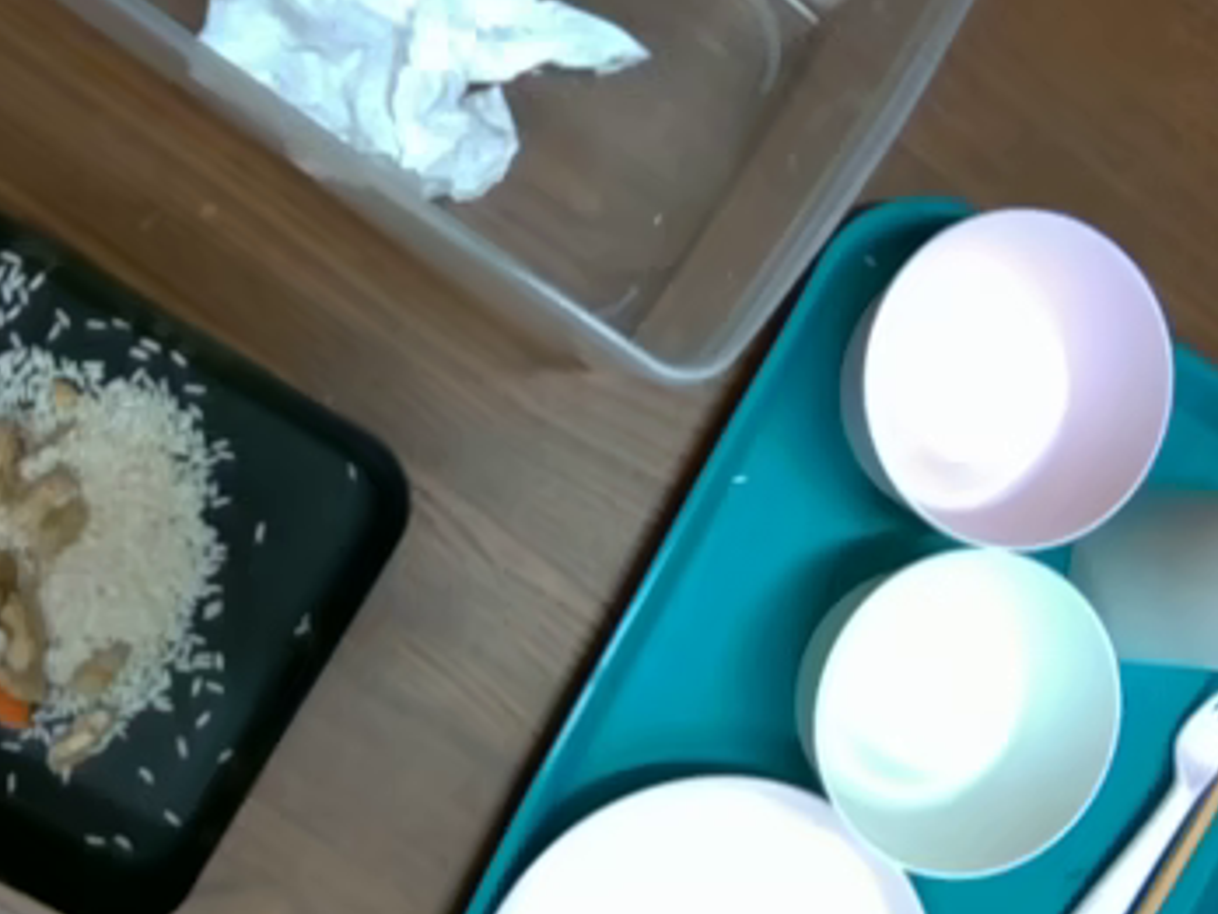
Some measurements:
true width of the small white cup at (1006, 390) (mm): 116
